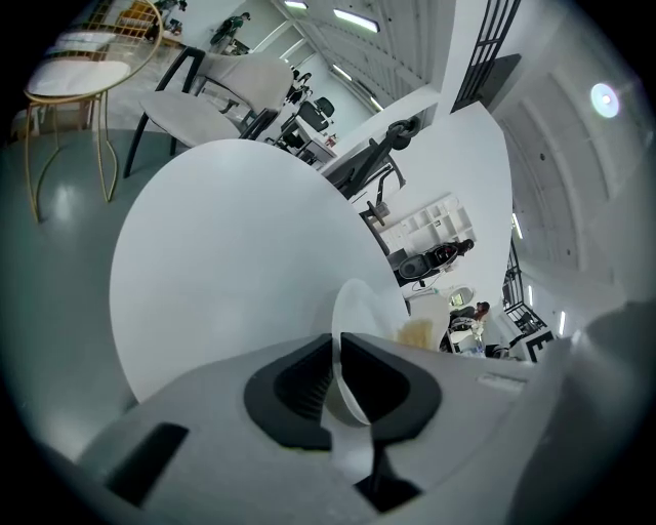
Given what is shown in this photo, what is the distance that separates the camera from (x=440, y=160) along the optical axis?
86.79 inches

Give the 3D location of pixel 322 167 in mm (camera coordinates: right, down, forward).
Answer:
(-162, -1468, 2237)

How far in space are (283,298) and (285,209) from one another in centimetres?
11.3

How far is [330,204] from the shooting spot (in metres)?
0.31

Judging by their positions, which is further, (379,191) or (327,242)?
(379,191)

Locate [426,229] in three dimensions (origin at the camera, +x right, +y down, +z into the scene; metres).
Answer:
(1.737, -0.568, 2.565)

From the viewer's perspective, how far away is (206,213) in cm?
9.5

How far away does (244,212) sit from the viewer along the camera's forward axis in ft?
0.42

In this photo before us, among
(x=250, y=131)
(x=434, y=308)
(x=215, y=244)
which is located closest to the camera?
(x=215, y=244)

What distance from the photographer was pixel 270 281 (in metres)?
0.12

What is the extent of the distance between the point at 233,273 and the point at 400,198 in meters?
3.12

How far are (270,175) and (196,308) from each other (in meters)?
0.18

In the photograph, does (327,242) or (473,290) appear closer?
(327,242)

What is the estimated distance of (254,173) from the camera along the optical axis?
0.522 ft

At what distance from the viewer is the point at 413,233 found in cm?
261.2

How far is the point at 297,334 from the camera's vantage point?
0.12 metres

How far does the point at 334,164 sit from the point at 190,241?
8.252 ft
